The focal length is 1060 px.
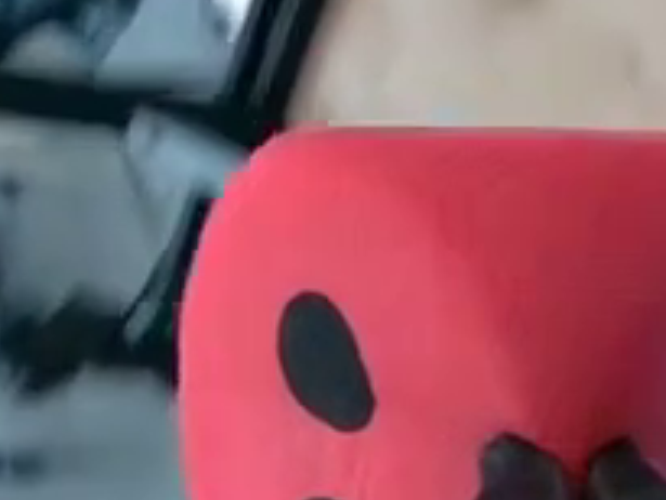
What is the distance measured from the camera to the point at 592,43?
1.641 ft

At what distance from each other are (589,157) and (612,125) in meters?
0.38

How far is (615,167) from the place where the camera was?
0.398 ft

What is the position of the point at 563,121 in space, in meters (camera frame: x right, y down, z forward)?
(0.115, -0.063, 0.516)

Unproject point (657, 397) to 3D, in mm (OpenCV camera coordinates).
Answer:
(35, 16, 108)

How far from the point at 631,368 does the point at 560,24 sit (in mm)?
444

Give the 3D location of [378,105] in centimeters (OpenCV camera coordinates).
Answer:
(3.2, -9.2, 68.3)

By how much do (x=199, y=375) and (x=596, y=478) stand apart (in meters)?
0.07

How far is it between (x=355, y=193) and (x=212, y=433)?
0.05m

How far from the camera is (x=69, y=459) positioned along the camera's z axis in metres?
4.12

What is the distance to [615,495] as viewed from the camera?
0.09 meters

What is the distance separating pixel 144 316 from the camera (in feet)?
3.07

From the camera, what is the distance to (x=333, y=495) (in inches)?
5.12

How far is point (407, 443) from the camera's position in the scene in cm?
11.9

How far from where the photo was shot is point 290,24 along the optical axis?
763mm

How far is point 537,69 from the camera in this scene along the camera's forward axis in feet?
1.76
